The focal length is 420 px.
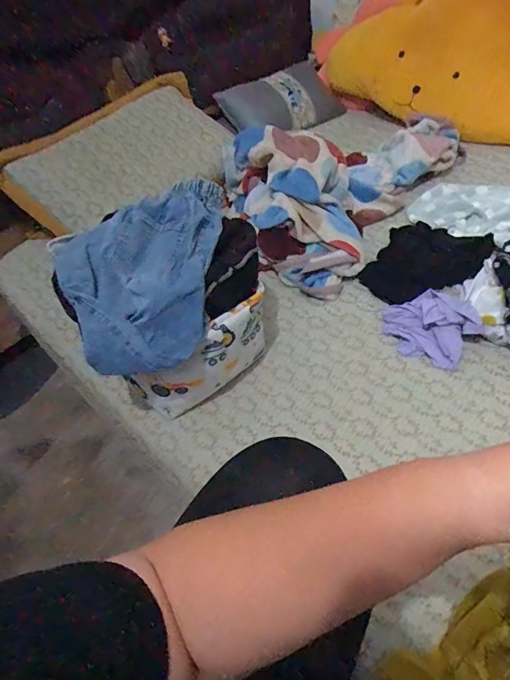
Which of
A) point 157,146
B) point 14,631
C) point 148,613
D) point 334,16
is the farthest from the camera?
point 334,16

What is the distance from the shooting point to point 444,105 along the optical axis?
56.11 inches

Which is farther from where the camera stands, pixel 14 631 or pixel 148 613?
pixel 148 613

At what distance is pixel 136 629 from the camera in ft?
0.883

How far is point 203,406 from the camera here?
861mm

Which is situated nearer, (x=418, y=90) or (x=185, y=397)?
(x=185, y=397)

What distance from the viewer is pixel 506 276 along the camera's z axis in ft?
2.846

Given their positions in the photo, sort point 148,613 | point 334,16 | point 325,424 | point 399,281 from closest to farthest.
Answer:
1. point 148,613
2. point 325,424
3. point 399,281
4. point 334,16

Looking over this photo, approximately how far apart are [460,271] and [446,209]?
0.763 feet

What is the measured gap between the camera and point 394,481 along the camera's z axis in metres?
0.243

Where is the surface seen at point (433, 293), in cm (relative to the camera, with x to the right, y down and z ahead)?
(40.4, -10.4, 94.1)

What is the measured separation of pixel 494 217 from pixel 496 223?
0.070 feet

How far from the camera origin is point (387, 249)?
109.9cm

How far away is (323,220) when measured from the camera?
42.57 inches

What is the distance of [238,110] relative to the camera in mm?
1509

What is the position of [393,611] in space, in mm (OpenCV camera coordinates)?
(206, 403, 616)

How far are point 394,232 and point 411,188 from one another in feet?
0.936

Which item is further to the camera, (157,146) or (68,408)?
(157,146)

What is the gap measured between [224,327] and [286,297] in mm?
309

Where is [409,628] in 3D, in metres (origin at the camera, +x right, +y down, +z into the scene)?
(0.223, 0.417, 0.600)

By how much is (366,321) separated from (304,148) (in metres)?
0.497

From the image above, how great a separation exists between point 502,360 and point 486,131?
101.1 centimetres

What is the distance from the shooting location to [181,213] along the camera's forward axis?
0.820 meters
